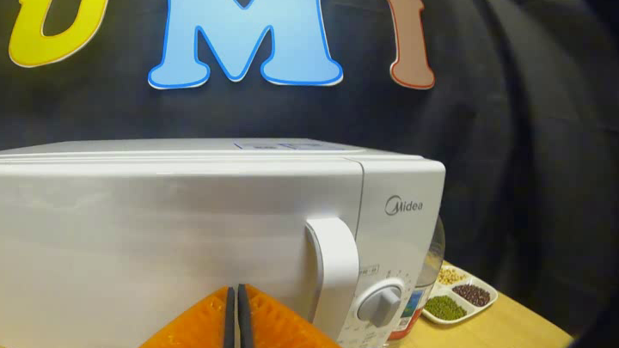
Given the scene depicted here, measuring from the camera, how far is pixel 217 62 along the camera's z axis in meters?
0.438

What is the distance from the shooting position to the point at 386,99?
0.543 meters

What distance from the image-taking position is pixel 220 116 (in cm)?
45.5

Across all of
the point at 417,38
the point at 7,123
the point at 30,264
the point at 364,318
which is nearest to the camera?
the point at 30,264

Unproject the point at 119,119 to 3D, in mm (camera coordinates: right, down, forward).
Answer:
(-331, -116, 409)

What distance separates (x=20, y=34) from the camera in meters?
0.285

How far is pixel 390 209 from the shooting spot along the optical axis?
6.49 inches

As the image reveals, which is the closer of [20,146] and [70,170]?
[70,170]

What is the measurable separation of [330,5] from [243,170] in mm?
525

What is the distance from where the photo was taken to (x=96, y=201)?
10.7 cm

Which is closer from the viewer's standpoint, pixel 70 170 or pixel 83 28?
pixel 70 170

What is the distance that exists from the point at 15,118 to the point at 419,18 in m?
0.951

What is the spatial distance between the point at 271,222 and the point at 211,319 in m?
0.061

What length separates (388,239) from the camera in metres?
0.170

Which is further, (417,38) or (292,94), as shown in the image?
(417,38)

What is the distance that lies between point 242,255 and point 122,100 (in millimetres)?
445

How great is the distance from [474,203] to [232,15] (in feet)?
2.389

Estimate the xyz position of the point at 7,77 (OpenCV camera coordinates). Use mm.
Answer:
(-615, -256, 297)

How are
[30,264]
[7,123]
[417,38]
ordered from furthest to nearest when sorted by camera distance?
1. [417,38]
2. [7,123]
3. [30,264]

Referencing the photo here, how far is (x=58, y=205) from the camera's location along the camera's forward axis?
0.099 meters

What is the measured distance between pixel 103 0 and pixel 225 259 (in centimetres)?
61.8

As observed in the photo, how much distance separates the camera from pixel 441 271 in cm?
42.6

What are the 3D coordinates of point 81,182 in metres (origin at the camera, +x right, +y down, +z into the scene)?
(-0.108, 0.005, 0.103)
